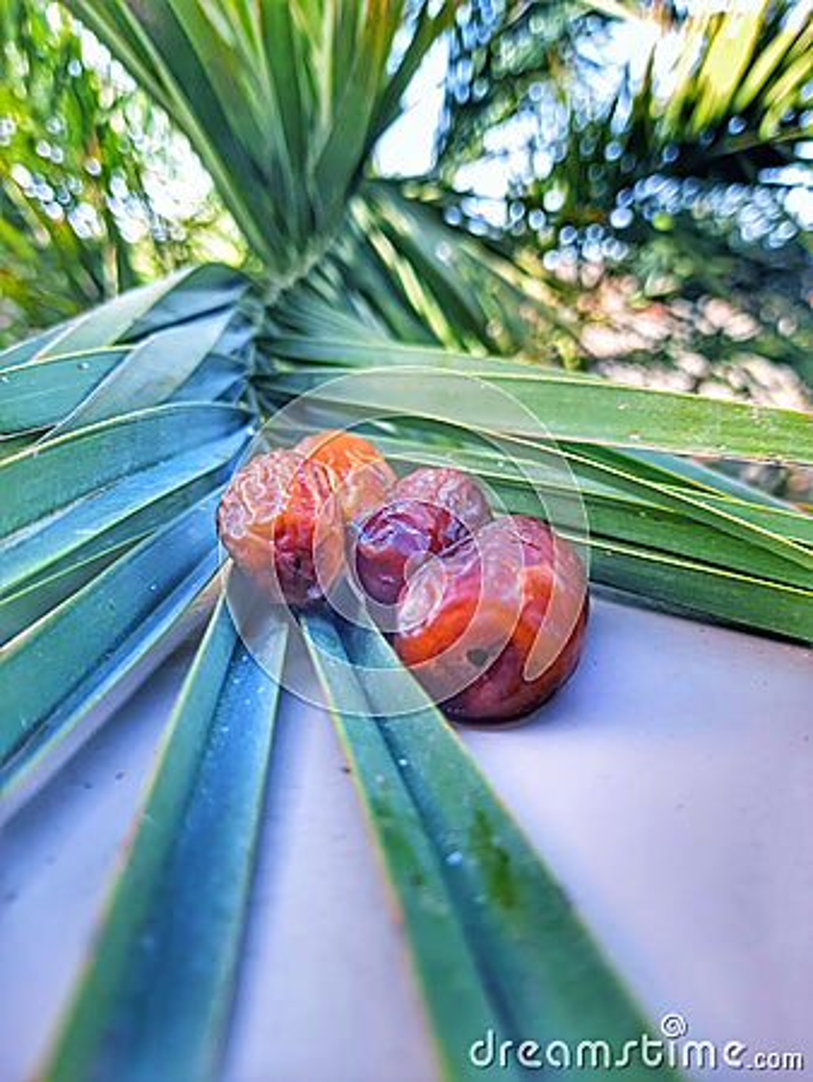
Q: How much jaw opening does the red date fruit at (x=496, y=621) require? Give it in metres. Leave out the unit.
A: 0.022
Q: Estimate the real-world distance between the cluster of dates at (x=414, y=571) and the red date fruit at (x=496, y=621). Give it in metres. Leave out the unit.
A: 0.013
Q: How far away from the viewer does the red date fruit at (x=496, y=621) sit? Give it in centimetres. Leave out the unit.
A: 13.9
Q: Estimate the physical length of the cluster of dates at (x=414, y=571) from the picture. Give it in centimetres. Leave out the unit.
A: 4.4
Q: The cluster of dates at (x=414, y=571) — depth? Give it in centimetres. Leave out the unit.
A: 14.8
